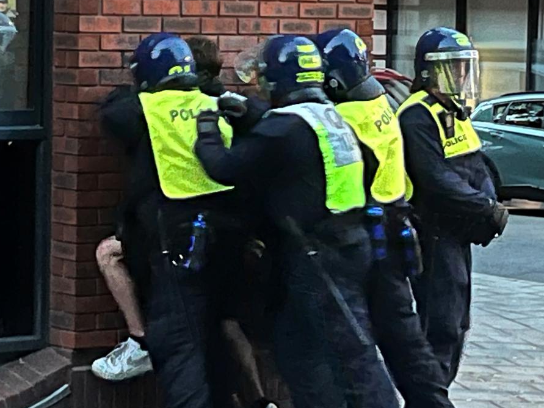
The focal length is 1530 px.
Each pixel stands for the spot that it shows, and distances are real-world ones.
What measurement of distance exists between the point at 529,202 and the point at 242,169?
13153 millimetres

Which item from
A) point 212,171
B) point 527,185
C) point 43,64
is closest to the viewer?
point 212,171

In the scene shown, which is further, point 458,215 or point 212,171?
point 458,215

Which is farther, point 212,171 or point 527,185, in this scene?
point 527,185

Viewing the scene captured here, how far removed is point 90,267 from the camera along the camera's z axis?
7008 millimetres

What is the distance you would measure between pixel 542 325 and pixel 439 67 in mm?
3935

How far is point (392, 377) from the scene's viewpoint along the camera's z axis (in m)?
6.78

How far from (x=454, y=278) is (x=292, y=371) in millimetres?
1301

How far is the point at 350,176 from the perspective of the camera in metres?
6.03

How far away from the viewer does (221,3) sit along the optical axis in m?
7.24

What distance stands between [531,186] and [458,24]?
29.6ft

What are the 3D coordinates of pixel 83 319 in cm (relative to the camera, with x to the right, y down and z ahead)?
(-86, 53, 701)

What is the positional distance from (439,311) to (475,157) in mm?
760

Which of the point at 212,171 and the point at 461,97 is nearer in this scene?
the point at 212,171

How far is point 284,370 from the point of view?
20.3 feet

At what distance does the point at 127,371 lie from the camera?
697 cm

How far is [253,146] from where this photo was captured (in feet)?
19.3

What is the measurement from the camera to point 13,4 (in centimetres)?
700

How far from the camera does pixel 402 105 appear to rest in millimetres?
7163

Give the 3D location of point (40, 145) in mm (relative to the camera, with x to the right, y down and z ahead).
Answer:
(-1071, -270, 7070)

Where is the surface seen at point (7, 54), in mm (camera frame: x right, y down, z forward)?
(-1219, -687, 7020)

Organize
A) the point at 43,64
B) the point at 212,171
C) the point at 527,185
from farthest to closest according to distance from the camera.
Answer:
the point at 527,185, the point at 43,64, the point at 212,171

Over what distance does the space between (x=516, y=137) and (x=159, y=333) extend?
11.8 m
